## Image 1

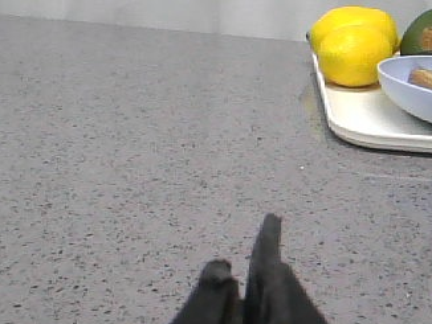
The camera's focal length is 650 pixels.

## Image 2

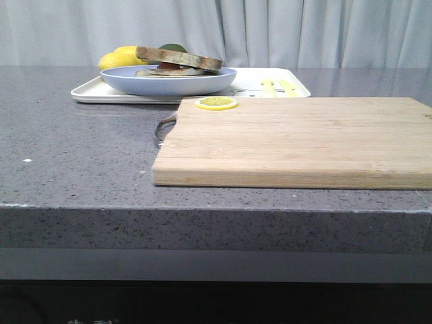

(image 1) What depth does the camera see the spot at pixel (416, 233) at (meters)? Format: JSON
{"estimate_m": 0.337}
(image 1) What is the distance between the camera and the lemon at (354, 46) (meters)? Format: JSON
{"estimate_m": 0.562}
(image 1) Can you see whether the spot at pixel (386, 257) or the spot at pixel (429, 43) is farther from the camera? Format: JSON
{"estimate": "spot at pixel (429, 43)"}
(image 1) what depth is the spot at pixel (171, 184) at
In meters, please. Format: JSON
{"estimate_m": 0.378}
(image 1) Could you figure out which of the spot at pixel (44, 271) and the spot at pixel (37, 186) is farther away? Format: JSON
{"estimate": "spot at pixel (37, 186)"}
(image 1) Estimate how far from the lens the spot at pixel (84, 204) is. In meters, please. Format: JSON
{"estimate_m": 0.351}
